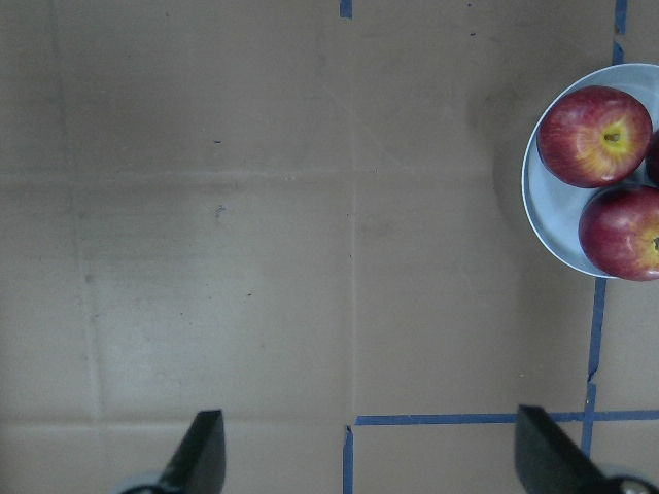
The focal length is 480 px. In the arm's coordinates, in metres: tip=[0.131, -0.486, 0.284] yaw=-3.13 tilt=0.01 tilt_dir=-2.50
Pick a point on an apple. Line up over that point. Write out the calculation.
Apple: at (595, 133)
Where the gripper would land: (344, 280)
Error right in the image: about 0.188 m
Error up in the image: about 0.119 m
Image right, in the arm's axes = (cos(yaw), sin(yaw)) = (cos(-3.13), sin(-3.13)) = (-1.000, -0.012)
Image up, in the arm's axes = (-sin(yaw), cos(yaw)) = (0.012, -1.000)
Move = error right * image right + error up * image up = 0.188 * (-1.000, -0.012) + 0.119 * (0.012, -1.000) = (-0.187, -0.121) m
Target = tip + move = (0.131, -0.486) + (-0.187, -0.121) = (-0.056, -0.607) m
Distance to move = sqrt((-0.187)^2 + (-0.121)^2) = 0.223 m
Lined up to begin with (within 0.02 m)? 0.223 >= 0.02, so no
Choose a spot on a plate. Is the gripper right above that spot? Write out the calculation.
Plate: at (554, 203)
Where the gripper would land: (344, 280)
Error right in the image: about 0.189 m
Error up in the image: about 0.067 m
Image right, in the arm's axes = (cos(yaw), sin(yaw)) = (cos(-3.13), sin(-3.13)) = (-1.000, -0.012)
Image up, in the arm's axes = (-sin(yaw), cos(yaw)) = (0.012, -1.000)
Move = error right * image right + error up * image up = 0.189 * (-1.000, -0.012) + 0.067 * (0.012, -1.000) = (-0.188, -0.069) m
Target = tip + move = (0.131, -0.486) + (-0.188, -0.069) = (-0.057, -0.555) m
Distance to move = sqrt((-0.188)^2 + (-0.069)^2) = 0.200 m
Lined up (within 0.02 m)? 0.200 >= 0.02, so no
